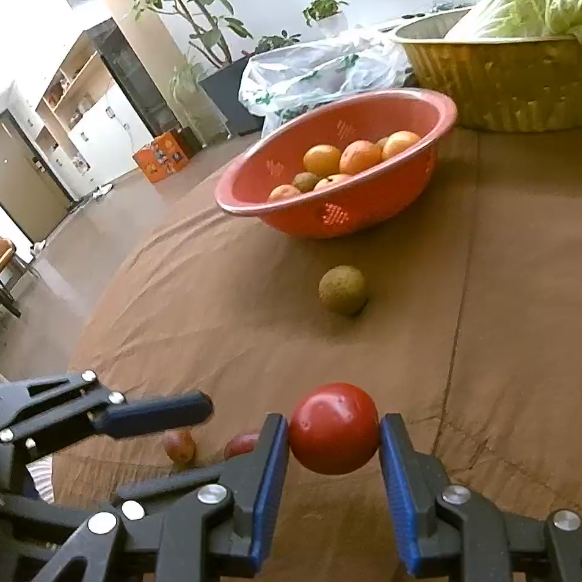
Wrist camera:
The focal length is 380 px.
Check whether the width of the red tomato @ x=336, y=422 is under 0.06m.
(1) Yes
(2) No
1
camera to the plastic bag @ x=292, y=80 distance pls
(1) 0.322m
(2) 0.159m
(3) 0.079m
1
The pink bowl @ x=373, y=196 from the plastic bag @ x=292, y=80, distance?
(1) 0.214m
(2) 0.133m
1
